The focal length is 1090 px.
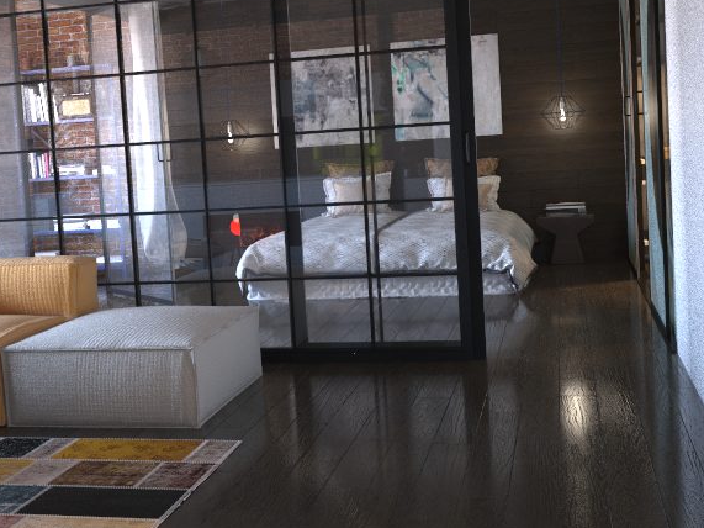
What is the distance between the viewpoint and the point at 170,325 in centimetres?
474

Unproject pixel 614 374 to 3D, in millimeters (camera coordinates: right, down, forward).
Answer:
(1185, 498, 5118)

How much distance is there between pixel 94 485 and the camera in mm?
3737

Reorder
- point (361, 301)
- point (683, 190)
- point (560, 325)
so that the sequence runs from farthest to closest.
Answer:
point (560, 325)
point (361, 301)
point (683, 190)

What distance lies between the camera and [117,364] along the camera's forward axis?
449 centimetres

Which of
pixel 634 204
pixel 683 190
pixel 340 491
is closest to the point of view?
pixel 340 491

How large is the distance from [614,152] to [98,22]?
5141 millimetres

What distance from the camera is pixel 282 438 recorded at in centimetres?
427

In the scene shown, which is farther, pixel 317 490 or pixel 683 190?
pixel 683 190

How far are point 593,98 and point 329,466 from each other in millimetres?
6261

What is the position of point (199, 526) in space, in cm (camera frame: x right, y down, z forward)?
(-47, 80, 333)

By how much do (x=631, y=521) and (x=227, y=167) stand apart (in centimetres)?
309

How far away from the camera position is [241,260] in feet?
18.8

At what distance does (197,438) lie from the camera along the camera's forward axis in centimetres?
432

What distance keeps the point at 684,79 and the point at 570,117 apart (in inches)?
191

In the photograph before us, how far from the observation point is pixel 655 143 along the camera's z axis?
609cm

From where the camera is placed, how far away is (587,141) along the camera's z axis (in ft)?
31.0

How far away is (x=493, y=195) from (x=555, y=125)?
82cm

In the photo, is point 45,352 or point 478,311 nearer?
point 45,352

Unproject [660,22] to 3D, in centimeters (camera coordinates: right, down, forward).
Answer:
(161, -126, 586)

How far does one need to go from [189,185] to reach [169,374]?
155cm

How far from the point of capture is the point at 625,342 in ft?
19.2

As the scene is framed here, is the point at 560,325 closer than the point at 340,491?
No
